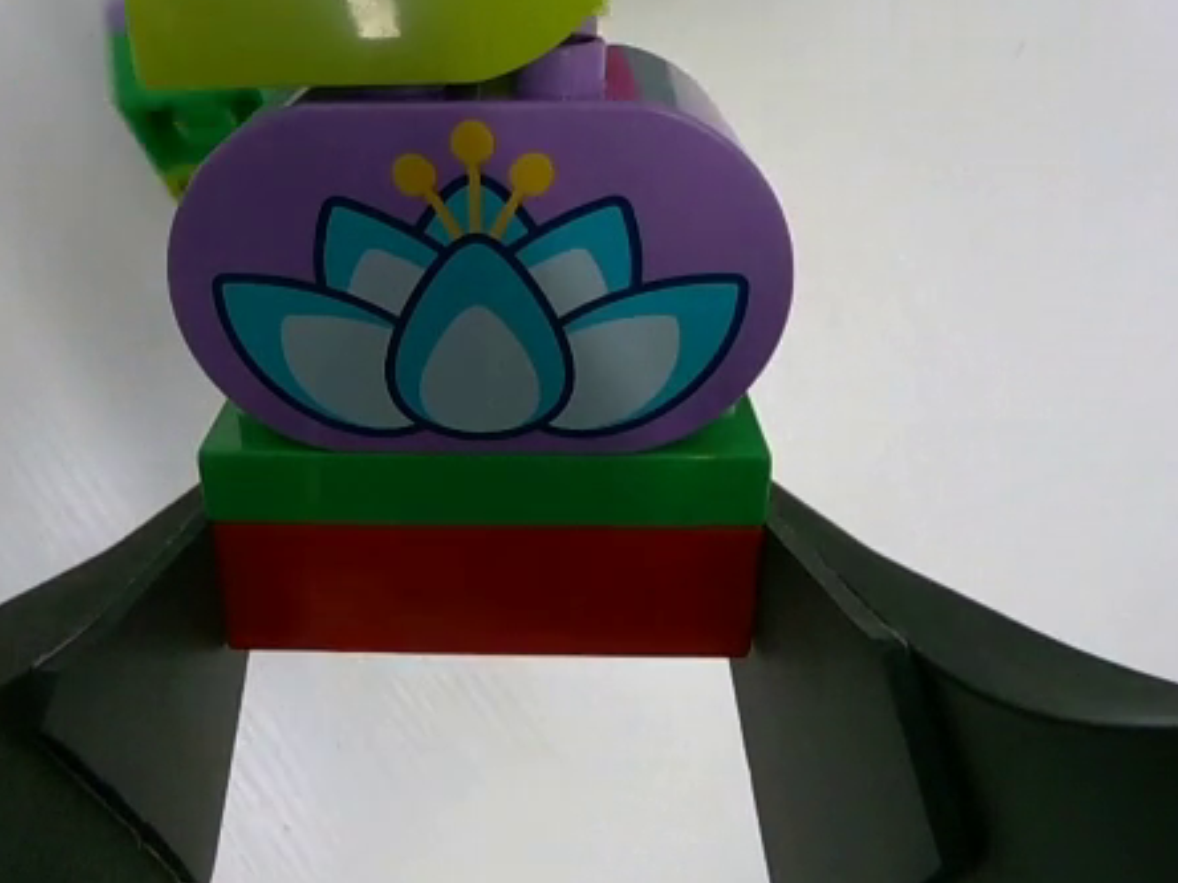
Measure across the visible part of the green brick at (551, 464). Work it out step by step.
True size ≈ 6.2 cm
Opposite edges: (202, 466), (770, 463)
Size in the image = sqrt((770 - 202)^2 + (466 - 463)^2) = 568 px
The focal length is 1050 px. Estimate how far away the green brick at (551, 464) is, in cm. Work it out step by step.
Distance = focal length * true size / size in the image = 1050 * 6.2 / 568 = 11.5 cm
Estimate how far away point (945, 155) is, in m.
0.307
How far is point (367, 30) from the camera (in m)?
0.090
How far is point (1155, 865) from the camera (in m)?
0.054
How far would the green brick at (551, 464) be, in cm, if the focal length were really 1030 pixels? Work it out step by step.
Distance = focal length * true size / size in the image = 1030 * 6.2 / 568 = 11.2 cm
